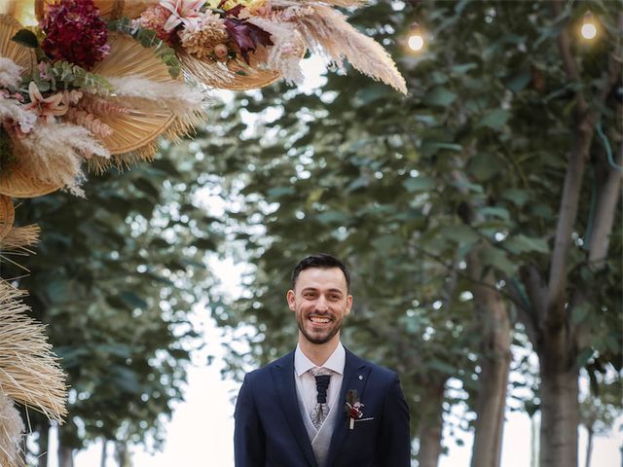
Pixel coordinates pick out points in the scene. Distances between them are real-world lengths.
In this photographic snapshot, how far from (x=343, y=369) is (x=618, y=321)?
593 centimetres

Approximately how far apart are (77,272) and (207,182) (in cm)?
264

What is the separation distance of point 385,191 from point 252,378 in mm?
5320

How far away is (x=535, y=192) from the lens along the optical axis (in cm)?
895

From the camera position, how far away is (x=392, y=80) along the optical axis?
3.54m

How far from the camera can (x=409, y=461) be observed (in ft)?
10.5

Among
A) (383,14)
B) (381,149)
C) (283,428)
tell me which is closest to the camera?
(283,428)

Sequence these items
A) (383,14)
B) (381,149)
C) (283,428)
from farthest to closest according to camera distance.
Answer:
1. (381,149)
2. (383,14)
3. (283,428)

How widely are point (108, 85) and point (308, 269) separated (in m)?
0.82

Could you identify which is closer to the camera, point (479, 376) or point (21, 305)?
point (21, 305)

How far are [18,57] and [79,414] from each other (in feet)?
22.9

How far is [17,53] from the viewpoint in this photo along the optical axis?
337cm

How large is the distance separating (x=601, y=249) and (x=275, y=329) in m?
3.56

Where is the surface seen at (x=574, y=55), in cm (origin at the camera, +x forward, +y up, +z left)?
(858, 139, -207)

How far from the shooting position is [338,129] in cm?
902

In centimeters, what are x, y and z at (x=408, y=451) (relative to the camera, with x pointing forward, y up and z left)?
(320, -64, -28)

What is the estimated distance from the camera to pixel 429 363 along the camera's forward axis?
1120 centimetres

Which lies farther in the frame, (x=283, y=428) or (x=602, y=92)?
(x=602, y=92)

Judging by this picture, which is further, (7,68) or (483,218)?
(483,218)

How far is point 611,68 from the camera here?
8.31 meters

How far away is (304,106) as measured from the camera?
28.5ft

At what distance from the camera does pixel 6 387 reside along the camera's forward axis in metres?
3.22

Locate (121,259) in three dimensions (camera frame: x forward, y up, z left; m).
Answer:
(10.53, -0.25, 1.83)
